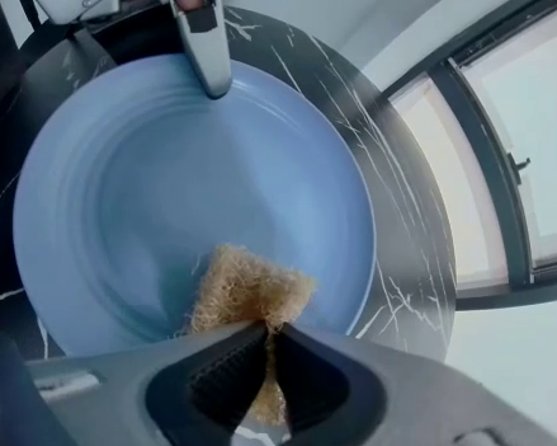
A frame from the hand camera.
Depth-wise, of pixel 284,193 and pixel 145,252, the nearer is pixel 145,252.
Along the camera's viewing axis, the sponge located at 245,287 is 0.111 metres out.
The estimated depth of pixel 412,205 from the camera is 0.303 metres.
The camera is separated from pixel 321,341 by 0.079 metres.
Measured from the camera, pixel 211,253 is 0.119 metres away.
Along the camera's viewing axis, pixel 221,182 is 0.137 metres out.
The distance from the camera to pixel 122,113 is 0.103 metres.
